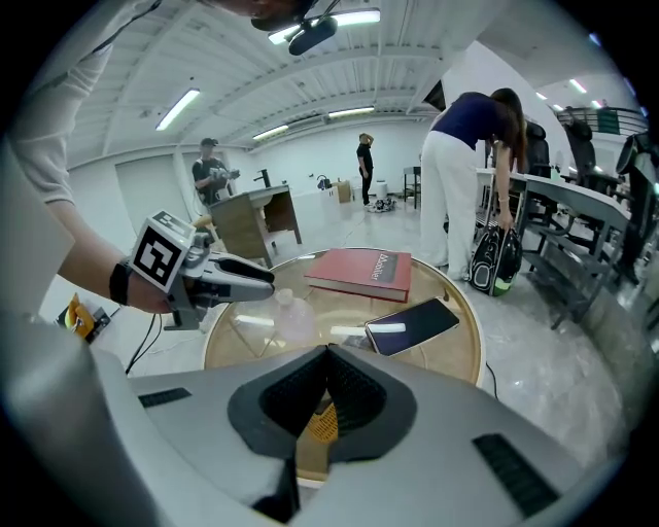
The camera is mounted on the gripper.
### i need the depth for point (404, 159)
417 cm

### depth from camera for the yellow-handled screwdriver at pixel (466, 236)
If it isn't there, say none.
none

### Along the viewing direction, how far away is the container at pixel (291, 315)? If it isn't there, say none.
26 cm

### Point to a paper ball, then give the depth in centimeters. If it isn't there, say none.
none

